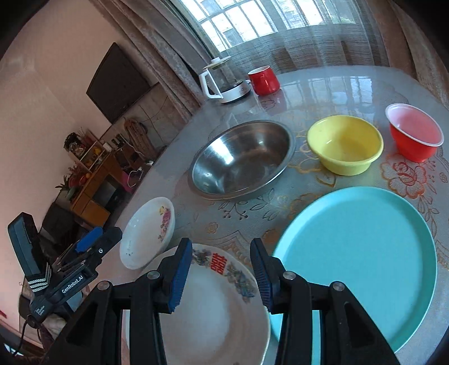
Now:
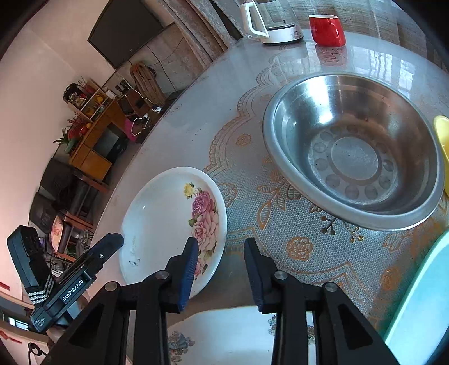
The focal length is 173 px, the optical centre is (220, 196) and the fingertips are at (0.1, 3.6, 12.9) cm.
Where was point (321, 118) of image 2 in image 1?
[227, 161]
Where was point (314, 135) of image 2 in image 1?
[225, 172]
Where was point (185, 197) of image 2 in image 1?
[159, 214]
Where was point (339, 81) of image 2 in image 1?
[235, 133]
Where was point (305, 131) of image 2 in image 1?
[218, 172]
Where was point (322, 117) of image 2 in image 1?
[227, 160]
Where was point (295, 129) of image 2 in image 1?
[210, 174]
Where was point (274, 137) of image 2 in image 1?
[194, 183]
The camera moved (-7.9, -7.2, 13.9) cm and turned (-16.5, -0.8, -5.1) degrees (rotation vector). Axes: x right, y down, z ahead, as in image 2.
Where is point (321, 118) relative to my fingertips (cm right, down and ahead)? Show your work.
Same point in image 1: (227, 161)
Lens distortion: too large to triangulate
Estimated depth: about 15.3 cm
Right of the camera: about 11.1 cm
Down from the camera: about -8.6 cm
Offset = (right, down, depth) - fingertips = (11.1, -8.6, 15.3) - (0.1, 3.6, 12.9) = (11.0, -12.2, 2.4) cm
If I closed now, would that point be between the fingertips? no
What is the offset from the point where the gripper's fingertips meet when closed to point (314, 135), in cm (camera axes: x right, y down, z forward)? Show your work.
Same point in image 1: (225, 172)
Lens distortion: too large to triangulate
Estimated depth: about 16.1 cm
Right of the camera: about 10.2 cm
Down from the camera: about -6.7 cm
Offset = (right, down, depth) - fingertips = (10.2, -6.7, 16.1) - (0.1, 3.6, 12.9) = (10.1, -10.3, 3.2) cm
If I closed now, would that point be between the fingertips? no
